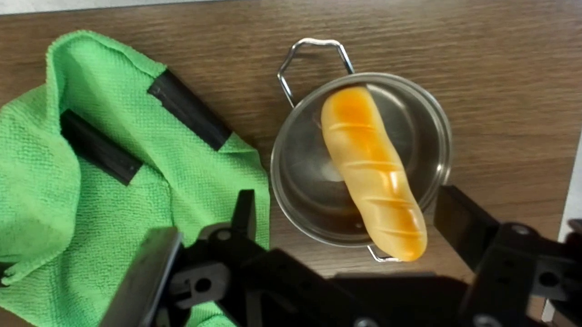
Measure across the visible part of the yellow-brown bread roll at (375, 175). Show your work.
Actual size ≈ 3.1 cm
Edges: (347, 188), (402, 164)
Size in pixels = √((402 - 347)² + (188 - 164)²) = 60 px
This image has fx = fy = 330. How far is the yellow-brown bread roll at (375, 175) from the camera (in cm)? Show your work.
Distance from the camera = focal length · actual size / size in pixels = 330 · 3.1 / 60 = 17.1 cm
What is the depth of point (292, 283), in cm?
8.4
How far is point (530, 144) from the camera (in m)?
0.214
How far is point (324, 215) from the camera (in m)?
0.209
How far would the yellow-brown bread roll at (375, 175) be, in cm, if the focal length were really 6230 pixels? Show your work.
Distance from the camera = focal length · actual size / size in pixels = 6230 · 3.1 / 60 = 321.9 cm
